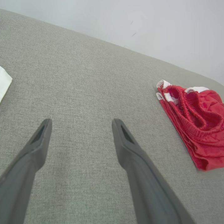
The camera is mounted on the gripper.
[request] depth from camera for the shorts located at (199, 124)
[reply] Looks like 26.0 centimetres.
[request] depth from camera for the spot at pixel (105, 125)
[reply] Looks like 19.8 centimetres.
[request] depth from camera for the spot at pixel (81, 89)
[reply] Looks like 21.4 centimetres.
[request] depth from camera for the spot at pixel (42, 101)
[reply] Looks like 17.0 centimetres.
